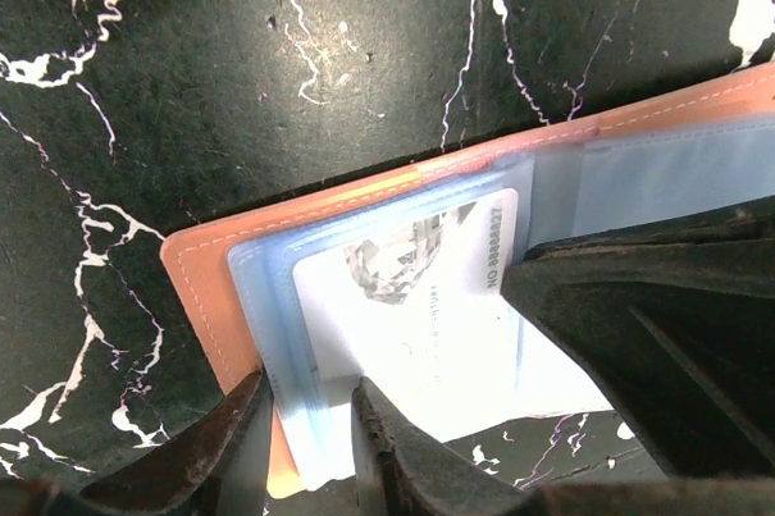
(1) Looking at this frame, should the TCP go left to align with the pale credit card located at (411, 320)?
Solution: No
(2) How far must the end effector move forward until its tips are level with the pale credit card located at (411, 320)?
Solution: 0.006 meters
